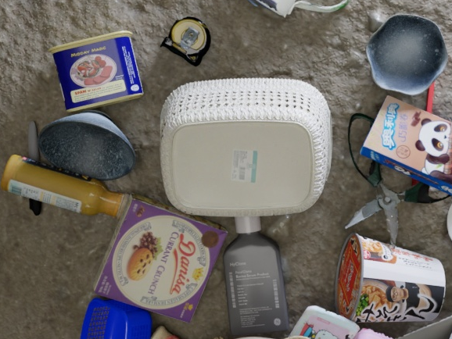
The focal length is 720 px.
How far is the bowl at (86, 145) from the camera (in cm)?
100.9
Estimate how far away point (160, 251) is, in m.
0.989
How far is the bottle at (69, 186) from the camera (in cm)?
101.8
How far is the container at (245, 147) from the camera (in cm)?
96.5
